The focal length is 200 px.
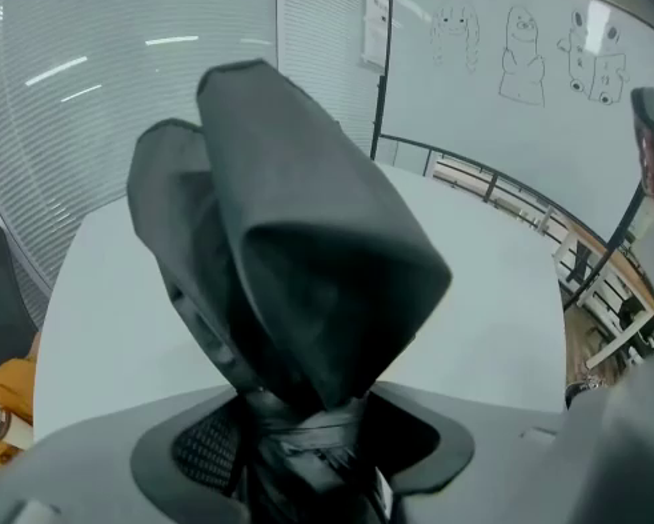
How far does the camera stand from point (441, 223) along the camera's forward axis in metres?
0.40

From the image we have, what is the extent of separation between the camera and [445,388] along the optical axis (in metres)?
0.15

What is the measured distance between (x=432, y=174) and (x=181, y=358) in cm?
287.4

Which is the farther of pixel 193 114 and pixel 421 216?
pixel 193 114

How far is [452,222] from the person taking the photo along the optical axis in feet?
1.38

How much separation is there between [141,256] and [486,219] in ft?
2.52

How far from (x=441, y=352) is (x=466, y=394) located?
0.05m

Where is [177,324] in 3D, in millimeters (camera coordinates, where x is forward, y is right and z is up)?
(168, -154, -62)

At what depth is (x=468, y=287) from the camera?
0.841 ft

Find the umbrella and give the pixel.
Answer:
[307, 282]

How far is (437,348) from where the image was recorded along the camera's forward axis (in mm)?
180

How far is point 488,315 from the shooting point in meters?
0.22

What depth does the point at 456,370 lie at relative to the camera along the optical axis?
163 millimetres

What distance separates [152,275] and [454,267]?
1.447 feet

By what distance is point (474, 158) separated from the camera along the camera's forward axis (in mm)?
758

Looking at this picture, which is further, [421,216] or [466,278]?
[421,216]

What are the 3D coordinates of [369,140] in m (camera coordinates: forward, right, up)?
(1.280, 0.298, 0.823)

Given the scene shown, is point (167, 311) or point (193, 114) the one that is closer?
point (167, 311)
